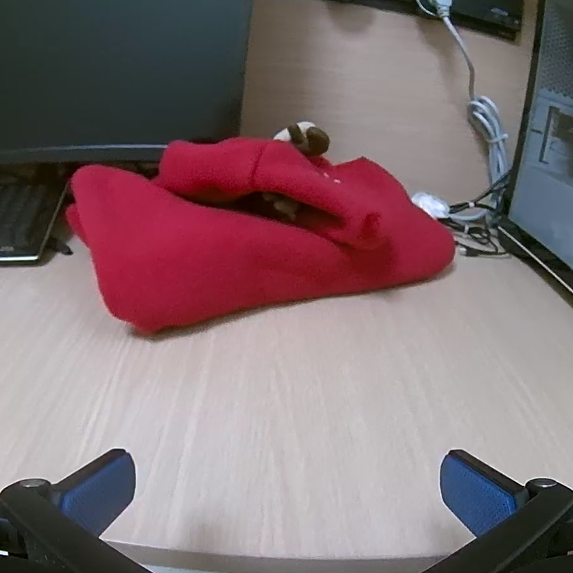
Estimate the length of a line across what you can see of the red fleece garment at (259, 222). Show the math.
Physical span ≈ 13.8 cm
Edges: (243, 138), (275, 306)
Span in pixels = sqrt((275 - 243)^2 + (306 - 138)^2) = 171 px
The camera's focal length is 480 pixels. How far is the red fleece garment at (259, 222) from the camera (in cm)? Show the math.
Distance from the camera = focal length * physical span / span in pixels = 480 * 13.8 / 171 = 38.7 cm
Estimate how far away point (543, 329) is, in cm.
40.7
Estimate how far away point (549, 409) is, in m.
0.302
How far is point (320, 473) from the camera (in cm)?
24.2
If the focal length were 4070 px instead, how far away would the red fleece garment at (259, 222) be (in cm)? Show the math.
Distance from the camera = focal length * physical span / span in pixels = 4070 * 13.8 / 171 = 328.5 cm
